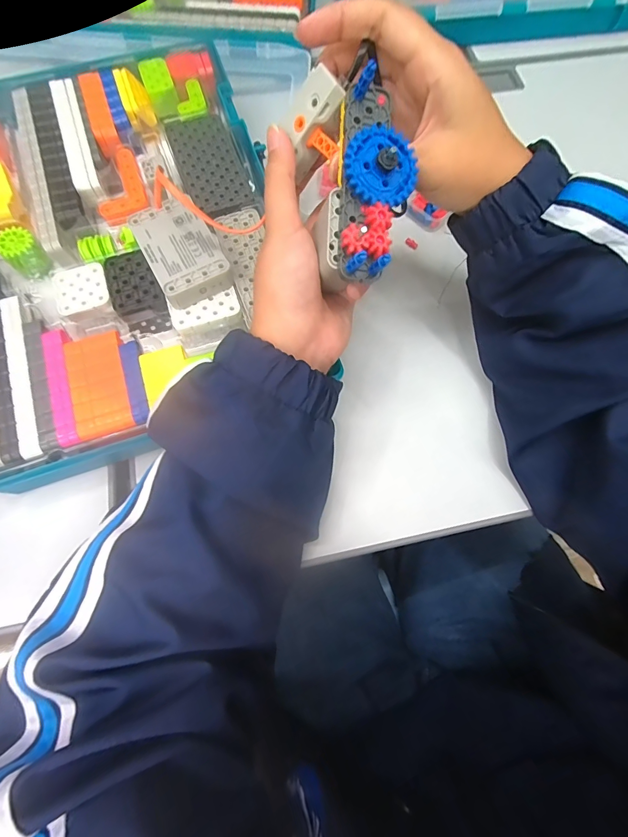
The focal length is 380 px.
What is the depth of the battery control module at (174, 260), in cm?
28.0
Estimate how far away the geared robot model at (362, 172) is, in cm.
20.9
